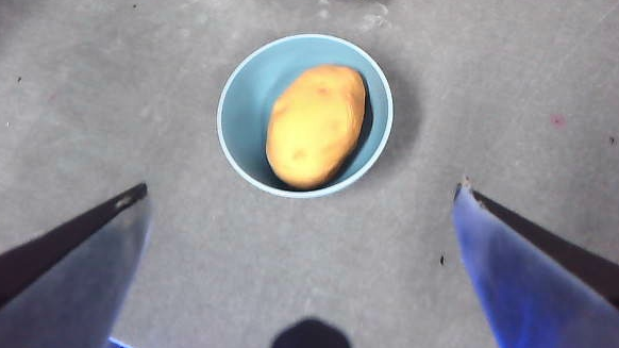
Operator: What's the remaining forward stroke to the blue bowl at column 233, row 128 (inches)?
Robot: Still 7.8 inches.
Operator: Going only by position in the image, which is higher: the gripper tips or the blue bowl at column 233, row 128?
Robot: In the image, the blue bowl at column 233, row 128 appears higher than the gripper tips.
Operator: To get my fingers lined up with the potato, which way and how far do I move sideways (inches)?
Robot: From here, 0.3 inches to the right.
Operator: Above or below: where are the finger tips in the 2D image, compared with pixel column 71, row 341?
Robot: In the 2D image, the finger tips are above pixel column 71, row 341.
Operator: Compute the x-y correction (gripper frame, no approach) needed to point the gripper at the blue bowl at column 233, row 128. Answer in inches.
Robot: It's 1.9 inches to the left and 2.7 inches down in the gripper's frame.
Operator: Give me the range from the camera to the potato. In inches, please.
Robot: Depth: 12.6 inches.
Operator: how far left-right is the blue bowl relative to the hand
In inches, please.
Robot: Something like 1.9 inches to the left.
